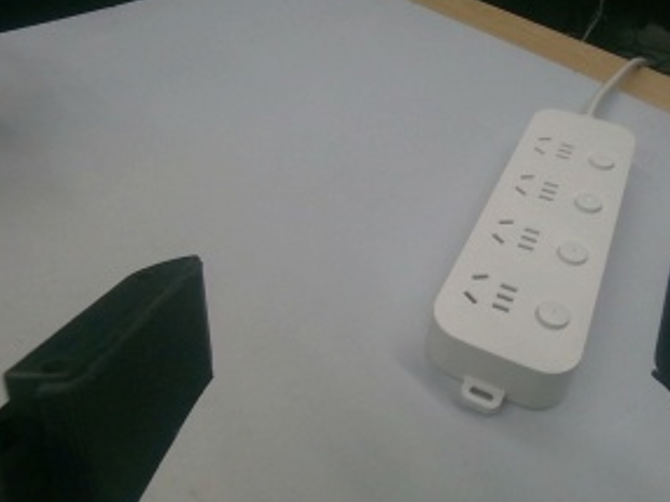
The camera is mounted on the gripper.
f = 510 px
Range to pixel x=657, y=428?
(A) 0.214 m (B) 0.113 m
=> (A)
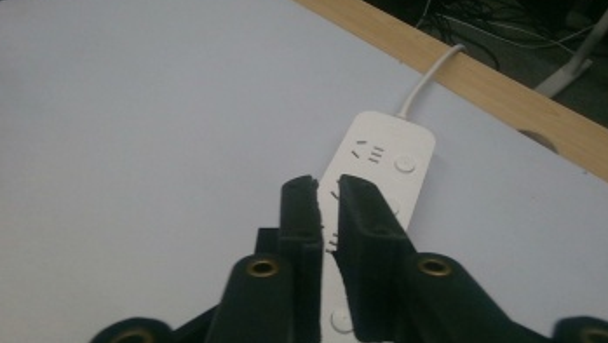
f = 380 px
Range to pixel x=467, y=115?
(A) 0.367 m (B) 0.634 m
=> (A)
